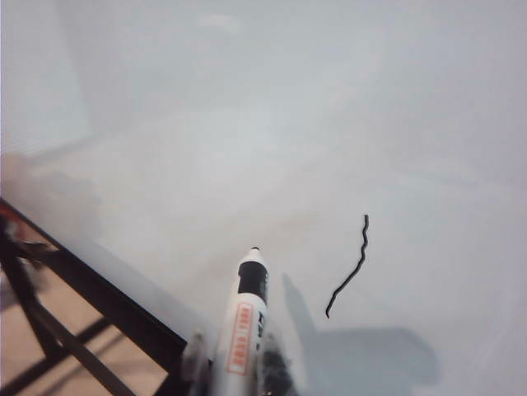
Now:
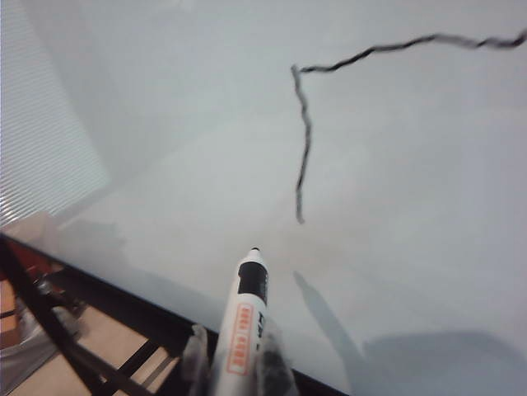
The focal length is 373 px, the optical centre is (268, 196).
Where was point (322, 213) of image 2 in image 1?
[339, 316]
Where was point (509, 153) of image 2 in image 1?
[507, 341]
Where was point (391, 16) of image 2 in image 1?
[447, 221]
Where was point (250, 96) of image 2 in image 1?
[305, 214]
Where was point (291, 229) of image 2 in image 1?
[306, 315]
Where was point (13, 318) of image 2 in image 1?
out of view
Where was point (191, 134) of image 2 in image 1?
[236, 213]
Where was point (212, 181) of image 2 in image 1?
[243, 253]
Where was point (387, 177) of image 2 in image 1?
[406, 316]
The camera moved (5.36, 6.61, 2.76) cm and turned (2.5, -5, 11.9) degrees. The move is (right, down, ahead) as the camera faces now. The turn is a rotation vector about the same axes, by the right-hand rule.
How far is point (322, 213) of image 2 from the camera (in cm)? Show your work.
Match in image 1: (339, 316)
Lens distortion: small
With the camera's turn undone = (339, 316) rotated by (-2.5, 5, -11.9) degrees = (401, 316)
Parallax in y = 316 − 213 = 103 px
Pixels from centre = 316 − 196 = 120 px
Depth = (focal length × move down − pixels from centre × move ahead) / parallax = (373 × 6.61 − 120 × 2.76) / 103 = (2465.53 − 331.2) / 103 = 2134.33 / 103 = 20.7 cm
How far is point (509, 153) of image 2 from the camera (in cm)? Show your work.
Match in image 1: (507, 341)
Lens distortion: small
With the camera's turn undone = (507, 341) rotated by (-2.5, 5, -11.9) degrees = (589, 310)
Parallax in y = 310 − 153 = 157 px
Pixels from centre = 310 − 196 = 114 px
Depth = (focal length × move down − pixels from centre × move ahead) / parallax = (373 × 6.61 − 114 × 2.76) / 157 = (2465.53 − 314.64) / 157 = 2150.89 / 157 = 13.7 cm
